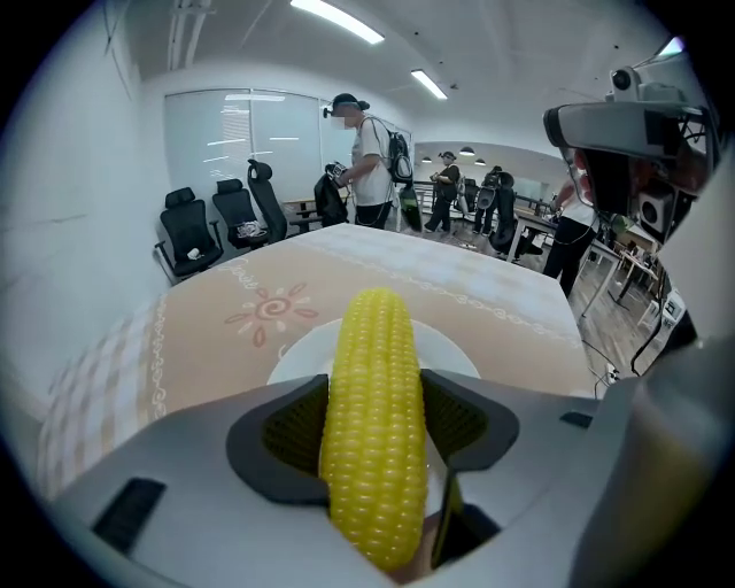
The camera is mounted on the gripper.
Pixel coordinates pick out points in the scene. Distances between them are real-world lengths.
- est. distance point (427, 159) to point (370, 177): 4.61 metres
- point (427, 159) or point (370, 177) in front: point (370, 177)
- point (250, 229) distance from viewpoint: 1.82 metres
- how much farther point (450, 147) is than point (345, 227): 3.24 metres
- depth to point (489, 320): 0.18 metres
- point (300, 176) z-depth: 2.37 metres
